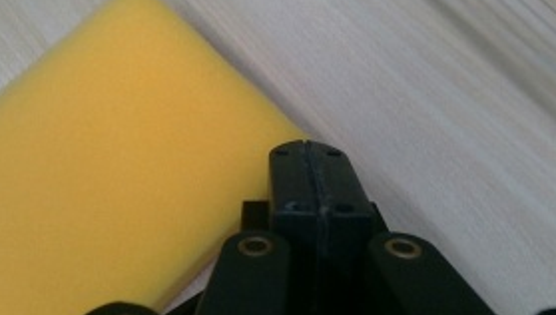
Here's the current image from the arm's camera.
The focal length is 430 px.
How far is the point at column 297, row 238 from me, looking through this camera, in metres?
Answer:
The distance between the lens and the point at column 297, row 238 is 0.079 m.
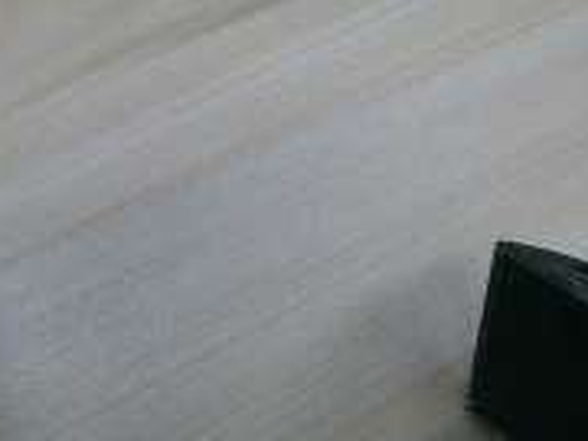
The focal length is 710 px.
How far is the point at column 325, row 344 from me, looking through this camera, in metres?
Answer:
The distance between the lens and the point at column 325, row 344 is 0.139 m.
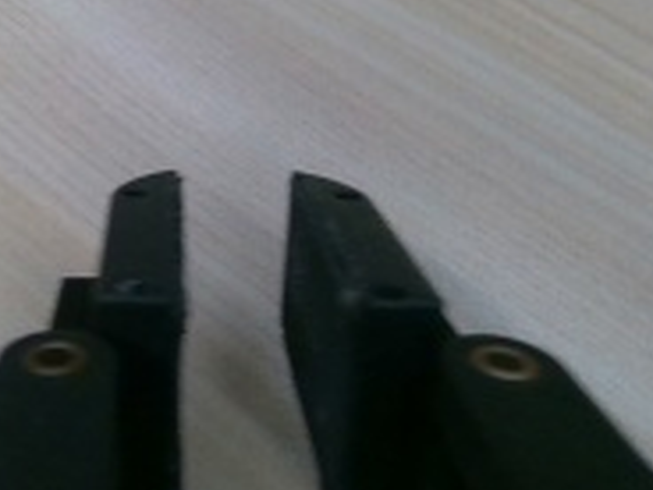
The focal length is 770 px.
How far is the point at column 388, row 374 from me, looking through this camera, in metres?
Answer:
The distance between the lens and the point at column 388, row 374 is 0.079 m.
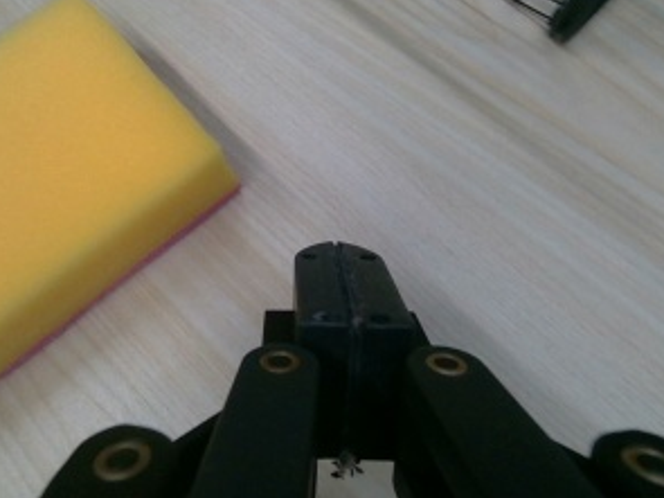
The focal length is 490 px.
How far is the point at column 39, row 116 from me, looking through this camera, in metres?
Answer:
The distance between the lens and the point at column 39, row 116 is 0.119 m.
